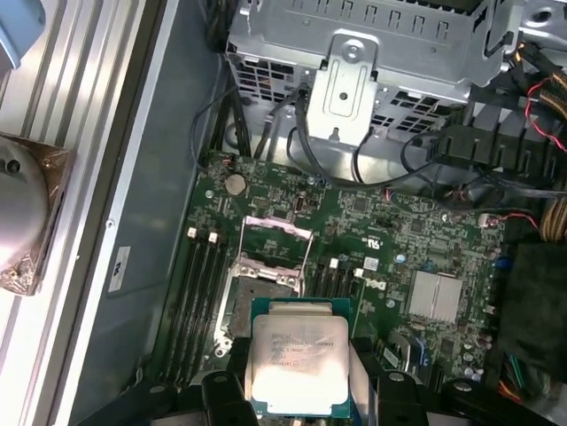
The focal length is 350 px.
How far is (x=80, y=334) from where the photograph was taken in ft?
0.629

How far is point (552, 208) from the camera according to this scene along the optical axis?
0.272 metres

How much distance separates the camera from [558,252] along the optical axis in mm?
266

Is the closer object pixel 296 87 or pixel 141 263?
pixel 141 263

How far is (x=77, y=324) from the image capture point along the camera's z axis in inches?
7.56

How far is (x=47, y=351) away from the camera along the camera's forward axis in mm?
364

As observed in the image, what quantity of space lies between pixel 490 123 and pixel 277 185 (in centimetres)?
18.6

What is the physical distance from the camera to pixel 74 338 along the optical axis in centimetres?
19.1

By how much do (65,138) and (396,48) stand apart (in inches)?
13.49

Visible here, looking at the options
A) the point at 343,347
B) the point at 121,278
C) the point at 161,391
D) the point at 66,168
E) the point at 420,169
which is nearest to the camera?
the point at 161,391

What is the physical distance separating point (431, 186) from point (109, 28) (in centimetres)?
38.2

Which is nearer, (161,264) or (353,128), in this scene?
(353,128)

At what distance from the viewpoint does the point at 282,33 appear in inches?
10.72

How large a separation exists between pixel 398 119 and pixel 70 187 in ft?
1.125

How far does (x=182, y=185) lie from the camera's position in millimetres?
318

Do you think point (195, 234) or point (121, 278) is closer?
point (121, 278)

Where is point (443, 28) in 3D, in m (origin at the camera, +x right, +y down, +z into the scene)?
(0.126, -0.146, 0.270)

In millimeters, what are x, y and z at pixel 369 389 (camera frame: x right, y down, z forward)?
(29, 56, 113)

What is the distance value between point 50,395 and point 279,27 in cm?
28.6

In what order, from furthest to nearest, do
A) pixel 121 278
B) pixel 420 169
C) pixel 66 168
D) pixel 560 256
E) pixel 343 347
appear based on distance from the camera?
1. pixel 66 168
2. pixel 420 169
3. pixel 560 256
4. pixel 121 278
5. pixel 343 347

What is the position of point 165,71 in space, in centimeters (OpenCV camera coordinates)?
(-7.2, -8.9, 21.5)

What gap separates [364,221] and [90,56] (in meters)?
0.343

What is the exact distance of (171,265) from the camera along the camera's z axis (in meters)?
0.337
